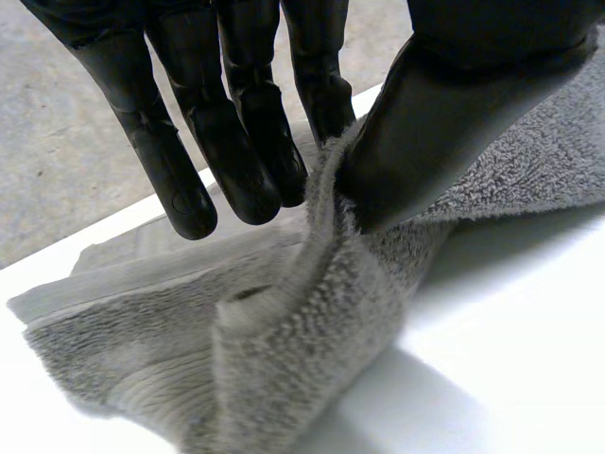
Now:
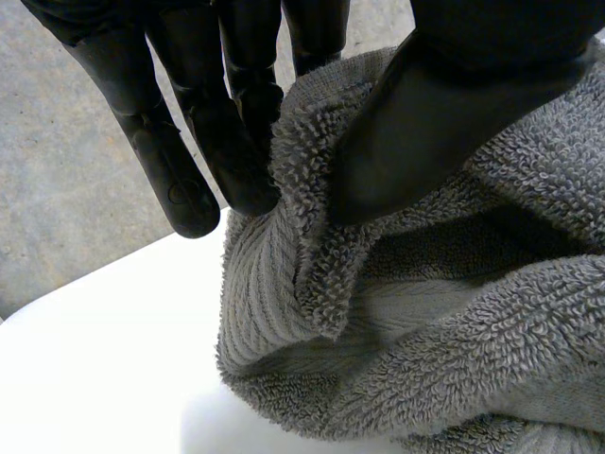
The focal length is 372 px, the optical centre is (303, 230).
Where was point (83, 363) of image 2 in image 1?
out of view
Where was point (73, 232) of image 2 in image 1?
out of view
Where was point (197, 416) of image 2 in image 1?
out of view
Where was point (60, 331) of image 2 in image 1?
out of view
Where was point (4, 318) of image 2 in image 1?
out of view
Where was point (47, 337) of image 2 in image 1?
out of view
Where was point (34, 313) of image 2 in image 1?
out of view
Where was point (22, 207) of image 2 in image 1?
out of view
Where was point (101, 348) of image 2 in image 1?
out of view
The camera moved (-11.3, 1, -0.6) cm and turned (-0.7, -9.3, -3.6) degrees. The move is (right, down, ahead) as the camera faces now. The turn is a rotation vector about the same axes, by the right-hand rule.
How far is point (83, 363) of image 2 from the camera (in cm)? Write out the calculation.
Same point in image 1: out of view, so can't triangulate
Estimated depth ≈ 38.5 cm
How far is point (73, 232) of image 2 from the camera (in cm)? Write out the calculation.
Same point in image 1: out of view, so can't triangulate
Estimated depth ≈ 56.0 cm
